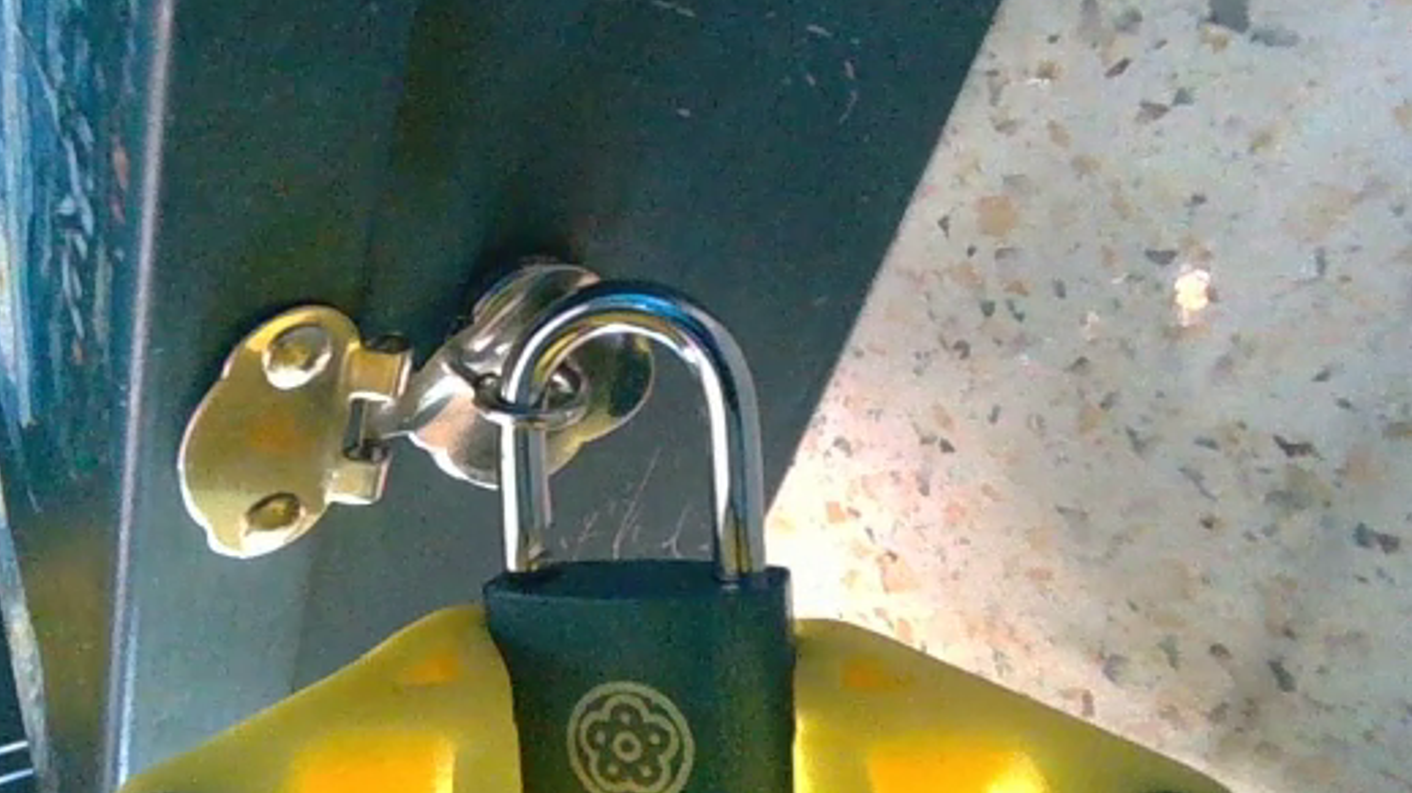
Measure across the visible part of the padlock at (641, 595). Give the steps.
Physical size ≈ 2.4 cm
Edges: (486, 597), (786, 594)
Size in the image = √((786 − 486)² + (597 − 594)²) = 300 px
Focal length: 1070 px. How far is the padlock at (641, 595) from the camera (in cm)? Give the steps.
Distance from the camera = focal length × physical size / size in the image = 1070 × 2.4 / 300 = 8.6 cm
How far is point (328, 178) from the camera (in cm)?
7.5
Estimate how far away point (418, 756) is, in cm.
7.0
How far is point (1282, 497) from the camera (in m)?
0.083
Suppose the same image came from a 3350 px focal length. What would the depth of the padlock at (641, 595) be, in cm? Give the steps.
Distance from the camera = focal length × physical size / size in the image = 3350 × 2.4 / 300 = 26.8 cm
